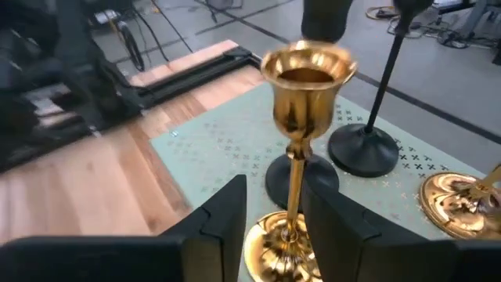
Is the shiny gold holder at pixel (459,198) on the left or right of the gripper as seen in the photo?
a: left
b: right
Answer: b
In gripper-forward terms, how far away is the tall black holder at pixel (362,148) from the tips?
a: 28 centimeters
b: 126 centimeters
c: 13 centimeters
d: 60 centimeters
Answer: c
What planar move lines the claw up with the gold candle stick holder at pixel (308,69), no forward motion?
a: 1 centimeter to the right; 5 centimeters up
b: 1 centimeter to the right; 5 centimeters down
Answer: a
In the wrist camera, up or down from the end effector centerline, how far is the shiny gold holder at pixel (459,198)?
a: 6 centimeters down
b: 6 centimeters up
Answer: a
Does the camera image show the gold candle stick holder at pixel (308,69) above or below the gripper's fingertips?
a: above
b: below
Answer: a
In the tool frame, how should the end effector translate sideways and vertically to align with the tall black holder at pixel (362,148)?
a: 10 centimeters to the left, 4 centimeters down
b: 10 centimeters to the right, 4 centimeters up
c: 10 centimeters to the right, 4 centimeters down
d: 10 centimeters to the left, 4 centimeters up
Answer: c
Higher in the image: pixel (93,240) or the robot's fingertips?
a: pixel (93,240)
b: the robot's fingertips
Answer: b
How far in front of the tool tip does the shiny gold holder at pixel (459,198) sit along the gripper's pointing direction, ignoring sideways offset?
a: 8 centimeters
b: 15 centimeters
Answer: a
